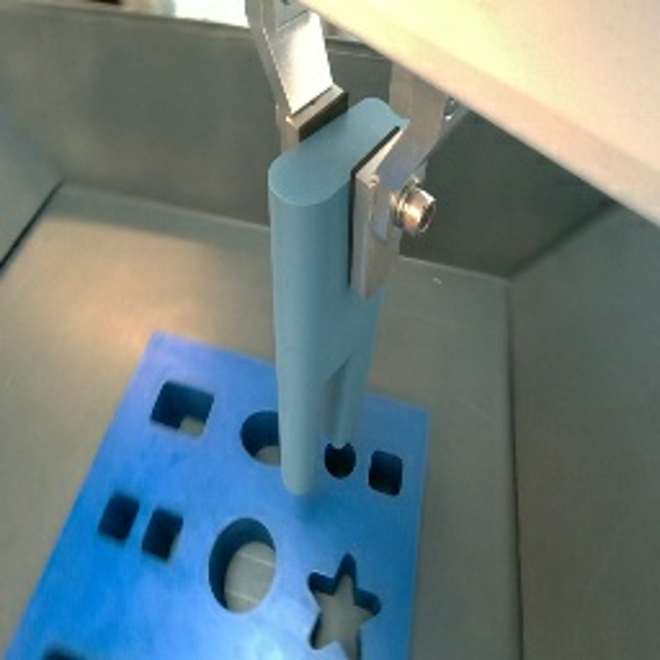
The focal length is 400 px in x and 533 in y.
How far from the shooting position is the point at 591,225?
36.0 centimetres

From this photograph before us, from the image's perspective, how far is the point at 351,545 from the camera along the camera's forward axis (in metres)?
0.259

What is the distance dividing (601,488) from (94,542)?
0.339 metres

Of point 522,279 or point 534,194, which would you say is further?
point 522,279

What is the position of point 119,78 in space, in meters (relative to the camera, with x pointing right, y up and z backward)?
(-0.204, 0.190, -0.401)

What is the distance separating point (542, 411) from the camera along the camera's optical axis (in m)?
0.327

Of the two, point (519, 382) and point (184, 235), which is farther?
point (184, 235)

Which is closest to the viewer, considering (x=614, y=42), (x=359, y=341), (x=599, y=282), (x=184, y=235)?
(x=614, y=42)

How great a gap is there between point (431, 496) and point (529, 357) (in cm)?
13.3

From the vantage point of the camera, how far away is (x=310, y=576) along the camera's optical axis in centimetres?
25.6

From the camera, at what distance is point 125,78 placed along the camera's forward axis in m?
0.400

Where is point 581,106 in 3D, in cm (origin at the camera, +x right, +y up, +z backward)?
(4.0, 2.6, -6.2)

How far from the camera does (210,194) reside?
453 millimetres

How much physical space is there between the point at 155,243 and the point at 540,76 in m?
0.444

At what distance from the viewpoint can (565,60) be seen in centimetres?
6.2

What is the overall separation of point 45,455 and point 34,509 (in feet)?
0.114

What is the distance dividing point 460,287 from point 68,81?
43.9 centimetres

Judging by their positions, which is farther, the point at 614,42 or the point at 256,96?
the point at 256,96

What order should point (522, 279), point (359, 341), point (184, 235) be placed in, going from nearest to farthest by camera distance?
point (359, 341) < point (522, 279) < point (184, 235)

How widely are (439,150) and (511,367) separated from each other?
16.6 cm

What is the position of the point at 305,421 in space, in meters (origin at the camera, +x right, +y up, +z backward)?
(-0.008, -0.031, -0.182)

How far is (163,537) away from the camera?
0.936 ft

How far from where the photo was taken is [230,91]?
1.264ft
